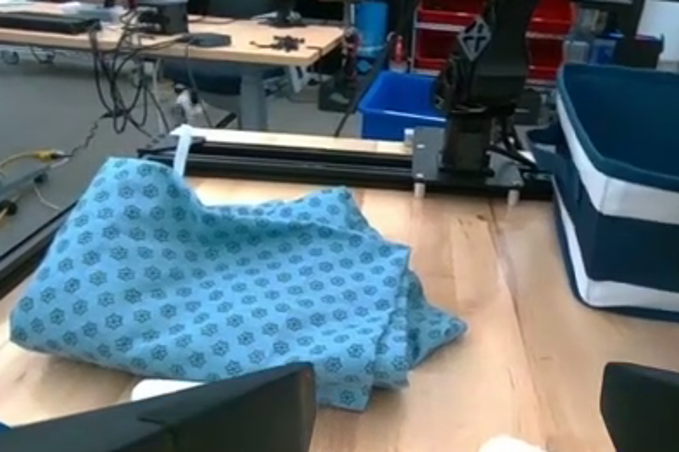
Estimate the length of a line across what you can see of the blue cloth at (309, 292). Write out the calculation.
Physical size ≈ 26.4 cm
Endpoints: (49, 251), (452, 315)
Size in pixels = sqrt((452 - 49)^2 + (315 - 251)^2) = 408 px
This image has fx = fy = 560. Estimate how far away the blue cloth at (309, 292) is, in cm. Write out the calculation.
Distance = focal length * physical size / size in pixels = 560 * 26.4 / 408 = 36.2 cm
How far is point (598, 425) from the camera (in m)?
0.340
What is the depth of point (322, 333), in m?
0.337
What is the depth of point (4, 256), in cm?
42.6
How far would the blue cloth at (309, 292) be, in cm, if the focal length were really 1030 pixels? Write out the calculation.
Distance = focal length * physical size / size in pixels = 1030 * 26.4 / 408 = 66.6 cm
